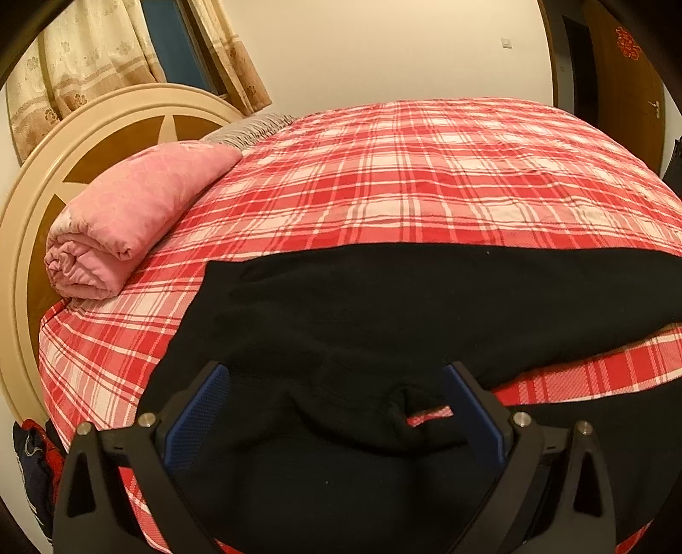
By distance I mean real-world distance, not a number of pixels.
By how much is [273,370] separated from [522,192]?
37.9 centimetres

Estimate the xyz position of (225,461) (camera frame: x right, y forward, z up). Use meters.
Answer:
(-0.081, 0.153, -0.127)

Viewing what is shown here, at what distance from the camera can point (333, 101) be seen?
4.083ft

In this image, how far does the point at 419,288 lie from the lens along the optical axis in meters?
0.225

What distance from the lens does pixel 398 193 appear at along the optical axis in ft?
1.135

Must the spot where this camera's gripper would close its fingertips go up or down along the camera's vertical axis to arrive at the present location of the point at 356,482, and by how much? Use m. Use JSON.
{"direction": "down", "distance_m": 0.084}

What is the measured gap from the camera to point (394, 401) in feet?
0.535

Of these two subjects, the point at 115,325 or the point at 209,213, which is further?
the point at 209,213

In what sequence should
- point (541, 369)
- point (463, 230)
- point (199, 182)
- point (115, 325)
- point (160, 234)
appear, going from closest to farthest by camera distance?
1. point (541, 369)
2. point (463, 230)
3. point (115, 325)
4. point (160, 234)
5. point (199, 182)

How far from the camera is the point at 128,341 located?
0.941 feet

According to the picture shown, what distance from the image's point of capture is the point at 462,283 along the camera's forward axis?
21.4 cm

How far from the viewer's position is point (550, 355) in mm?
143

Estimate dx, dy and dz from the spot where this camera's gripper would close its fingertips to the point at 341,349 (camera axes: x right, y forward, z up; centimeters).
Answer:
(0.6, 7.2, -1.0)

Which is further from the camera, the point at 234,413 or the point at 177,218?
the point at 177,218

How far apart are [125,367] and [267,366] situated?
227mm

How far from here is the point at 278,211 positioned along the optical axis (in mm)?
397

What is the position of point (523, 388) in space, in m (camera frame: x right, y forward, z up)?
(0.138, 0.144, -0.070)

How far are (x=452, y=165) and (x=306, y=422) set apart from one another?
16.88 inches

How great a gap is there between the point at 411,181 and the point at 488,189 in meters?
0.119

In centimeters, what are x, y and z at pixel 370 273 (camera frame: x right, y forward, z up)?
(3.6, 25.2, 1.8)

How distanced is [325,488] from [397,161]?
485 mm

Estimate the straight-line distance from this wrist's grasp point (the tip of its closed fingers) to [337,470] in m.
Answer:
0.080

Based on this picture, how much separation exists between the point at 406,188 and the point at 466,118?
1.678 feet

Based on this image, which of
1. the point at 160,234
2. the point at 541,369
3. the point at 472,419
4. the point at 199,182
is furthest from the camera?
the point at 199,182

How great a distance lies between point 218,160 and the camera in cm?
63.4

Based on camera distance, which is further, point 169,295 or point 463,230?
point 169,295

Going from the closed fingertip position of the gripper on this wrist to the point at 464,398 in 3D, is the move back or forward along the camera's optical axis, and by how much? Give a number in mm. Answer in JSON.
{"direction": "back", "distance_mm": 44}
